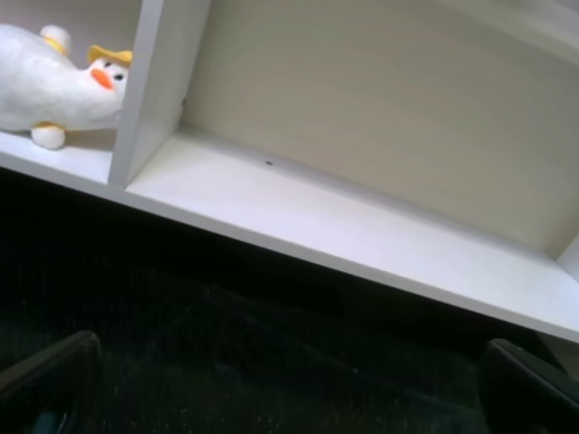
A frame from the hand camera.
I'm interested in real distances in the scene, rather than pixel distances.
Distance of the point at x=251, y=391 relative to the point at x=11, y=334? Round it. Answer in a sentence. I get 17 centimetres.
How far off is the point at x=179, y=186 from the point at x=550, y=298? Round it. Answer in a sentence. They're about 40 centimetres apart.
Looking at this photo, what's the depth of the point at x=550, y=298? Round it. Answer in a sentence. I'd say 42 centimetres.
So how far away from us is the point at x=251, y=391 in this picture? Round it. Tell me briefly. Approximately 29 centimetres.
